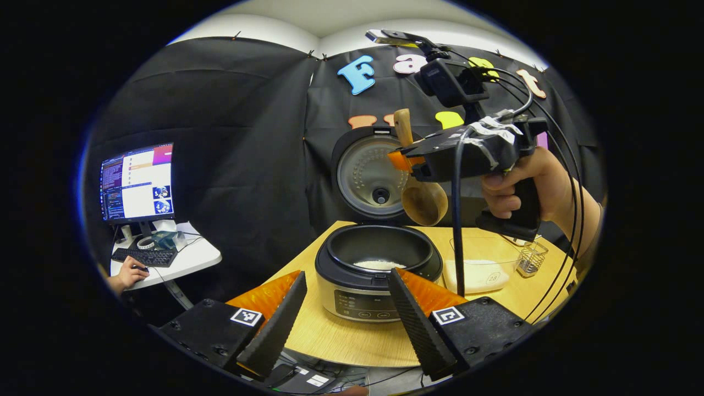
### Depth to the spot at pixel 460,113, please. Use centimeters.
59.2 cm

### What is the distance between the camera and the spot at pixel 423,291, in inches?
3.7 in

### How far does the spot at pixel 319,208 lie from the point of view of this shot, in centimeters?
94.6 cm

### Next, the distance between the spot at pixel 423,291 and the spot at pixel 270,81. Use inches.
43.8 in

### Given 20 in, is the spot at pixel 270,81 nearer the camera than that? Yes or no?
no

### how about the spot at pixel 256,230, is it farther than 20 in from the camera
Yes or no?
yes

